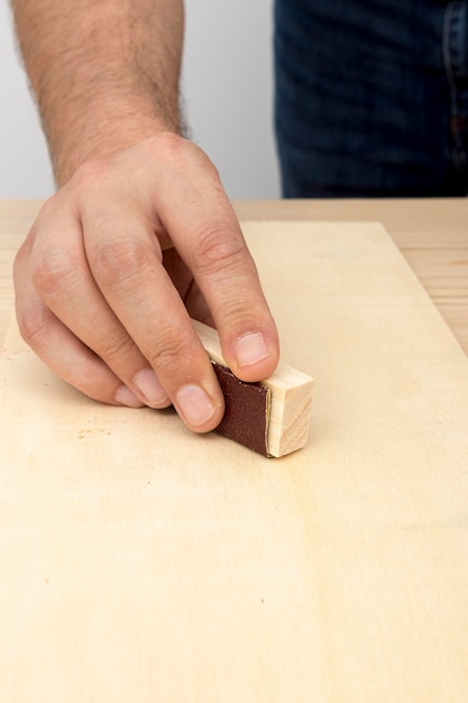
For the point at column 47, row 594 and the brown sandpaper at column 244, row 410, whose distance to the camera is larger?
The brown sandpaper at column 244, row 410 lies farther out.

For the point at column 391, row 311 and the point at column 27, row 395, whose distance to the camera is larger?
The point at column 391, row 311 lies farther out.

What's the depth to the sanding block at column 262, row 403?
The depth is 49.1 centimetres.

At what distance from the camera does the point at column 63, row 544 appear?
About 44.9 centimetres from the camera.

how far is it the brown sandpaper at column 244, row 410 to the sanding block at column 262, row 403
~1.1 centimetres

